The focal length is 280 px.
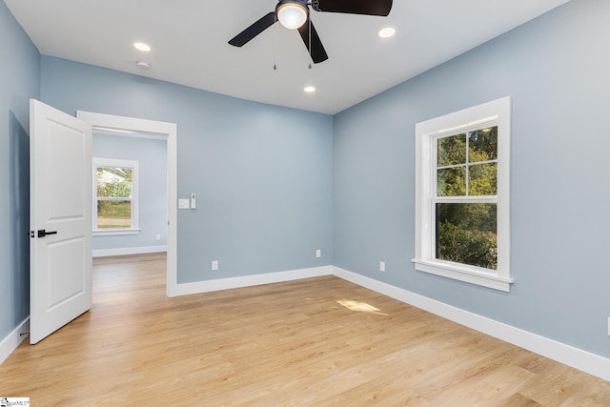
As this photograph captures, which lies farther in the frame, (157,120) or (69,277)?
(157,120)

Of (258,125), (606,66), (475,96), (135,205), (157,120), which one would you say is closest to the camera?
(606,66)

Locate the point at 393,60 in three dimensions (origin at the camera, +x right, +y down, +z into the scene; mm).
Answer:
(934, -1515, 3020)

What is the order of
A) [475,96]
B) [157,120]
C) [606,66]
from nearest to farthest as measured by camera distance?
[606,66], [475,96], [157,120]

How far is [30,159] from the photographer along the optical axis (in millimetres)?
2406

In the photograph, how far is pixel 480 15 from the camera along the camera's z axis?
2.31m

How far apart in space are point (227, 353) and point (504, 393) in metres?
1.98

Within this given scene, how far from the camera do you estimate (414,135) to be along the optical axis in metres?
3.42

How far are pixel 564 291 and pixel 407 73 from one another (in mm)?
2592

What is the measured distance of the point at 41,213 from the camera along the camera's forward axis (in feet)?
8.13

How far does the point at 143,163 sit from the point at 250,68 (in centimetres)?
494

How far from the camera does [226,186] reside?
4.07m

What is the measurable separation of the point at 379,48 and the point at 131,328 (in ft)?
12.0

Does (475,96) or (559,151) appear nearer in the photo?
(559,151)

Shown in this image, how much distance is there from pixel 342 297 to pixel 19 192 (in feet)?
11.4

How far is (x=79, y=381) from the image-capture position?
1.92 meters

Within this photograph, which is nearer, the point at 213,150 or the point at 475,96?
the point at 475,96

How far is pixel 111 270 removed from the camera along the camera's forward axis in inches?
201

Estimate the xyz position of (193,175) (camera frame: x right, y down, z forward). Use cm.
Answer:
(-150, -37, 383)

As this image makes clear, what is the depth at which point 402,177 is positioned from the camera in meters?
3.59

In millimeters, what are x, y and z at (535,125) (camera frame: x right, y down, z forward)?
(1892, -642, 2342)

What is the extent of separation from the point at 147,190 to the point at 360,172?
5.42 metres

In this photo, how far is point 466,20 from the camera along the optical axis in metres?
2.37
